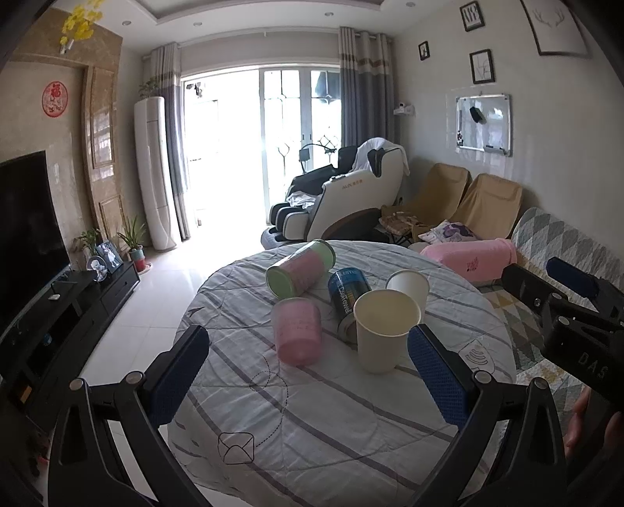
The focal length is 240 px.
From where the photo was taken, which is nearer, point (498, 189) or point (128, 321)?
point (498, 189)

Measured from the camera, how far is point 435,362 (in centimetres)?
7.7

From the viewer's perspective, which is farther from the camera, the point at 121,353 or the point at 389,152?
the point at 389,152

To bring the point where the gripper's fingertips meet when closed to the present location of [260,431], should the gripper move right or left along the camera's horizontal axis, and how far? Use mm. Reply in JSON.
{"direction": "left", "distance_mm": 45}

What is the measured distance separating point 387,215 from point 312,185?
0.759 metres

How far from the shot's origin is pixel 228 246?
7.826ft

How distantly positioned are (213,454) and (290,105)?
9.959 feet

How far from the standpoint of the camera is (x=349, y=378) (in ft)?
0.822

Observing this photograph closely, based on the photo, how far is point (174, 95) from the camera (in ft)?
6.280

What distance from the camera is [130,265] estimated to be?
1596 mm

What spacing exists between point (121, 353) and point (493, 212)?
242.5 cm

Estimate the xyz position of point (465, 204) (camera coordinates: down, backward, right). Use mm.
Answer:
(-375, -1416, 1132)

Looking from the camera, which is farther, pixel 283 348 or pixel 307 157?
pixel 307 157

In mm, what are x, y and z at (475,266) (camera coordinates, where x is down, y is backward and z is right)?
(42, -879, 755)

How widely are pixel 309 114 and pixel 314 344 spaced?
287.8 centimetres

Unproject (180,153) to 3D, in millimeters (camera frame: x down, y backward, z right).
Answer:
(-1166, -2269, -1422)

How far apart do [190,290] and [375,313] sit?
1.726 meters

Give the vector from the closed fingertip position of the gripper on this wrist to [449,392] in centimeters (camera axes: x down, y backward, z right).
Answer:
(1.2, 6.8, 5.0)

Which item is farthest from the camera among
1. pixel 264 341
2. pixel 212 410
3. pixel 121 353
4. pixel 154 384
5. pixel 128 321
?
pixel 128 321

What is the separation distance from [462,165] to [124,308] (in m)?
2.850

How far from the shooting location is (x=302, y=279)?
38.8cm

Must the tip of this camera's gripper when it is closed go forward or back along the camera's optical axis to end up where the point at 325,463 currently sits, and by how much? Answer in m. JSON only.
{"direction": "forward", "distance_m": 0.026}

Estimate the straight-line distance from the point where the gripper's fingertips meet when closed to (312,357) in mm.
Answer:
159

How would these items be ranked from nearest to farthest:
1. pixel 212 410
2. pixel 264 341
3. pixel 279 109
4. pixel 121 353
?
pixel 212 410 < pixel 264 341 < pixel 121 353 < pixel 279 109

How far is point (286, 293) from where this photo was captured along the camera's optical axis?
383 millimetres

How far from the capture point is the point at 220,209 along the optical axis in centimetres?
309.4

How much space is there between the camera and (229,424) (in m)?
0.193
